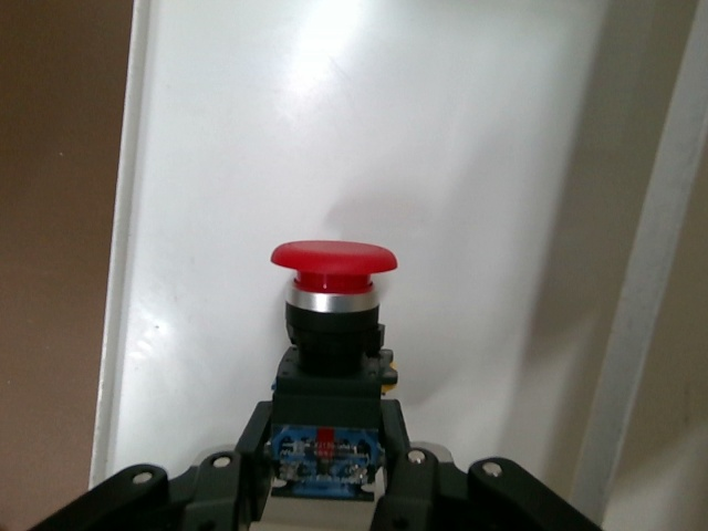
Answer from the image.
The range from the camera to the tiny red-capped push button at (332, 332) is 128 millimeters.
When the surface at (412, 136) and the surface at (326, 434) are compared by distance to the camera, the closer is the surface at (326, 434).
The surface at (532, 322) sits 177 millimeters from the camera.
The range from the camera to the surface at (312, 101) is 162 millimeters.
Between the surface at (243, 435) and the surface at (123, 485), the nearer to the camera turns out to be the surface at (123, 485).
Relative to the camera, the surface at (62, 378) sits at a depth of 333 millimeters.
Between the tiny red-capped push button at (332, 332) and the surface at (326, 434), the distance is 31 millimeters.
